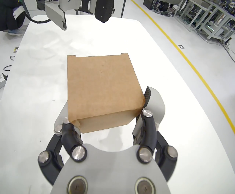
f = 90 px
- Give an estimate of the distance between the carton at x=100, y=83 and the spot at pixel x=49, y=71.
- Best guess: 253 millimeters.
- Give an estimate of the distance between the spot at pixel x=201, y=82 and the spot at pixel x=42, y=113.
- Best guess: 2057 millimeters.
- Give an estimate of the distance between the spot at pixel x=101, y=43 and the spot at pixel x=183, y=22.
- Best guess: 4028 millimeters.
- Give an estimate of the distance between the spot at pixel x=203, y=91 and the spot at pixel x=75, y=128.
- Best guess: 1879 millimeters.
- Depth to the carton at x=100, y=83, please.
- 96 millimeters or so.
- which one closer to camera, the spot at pixel x=201, y=82 or the spot at pixel x=75, y=128?
- The closer one is the spot at pixel x=75, y=128.
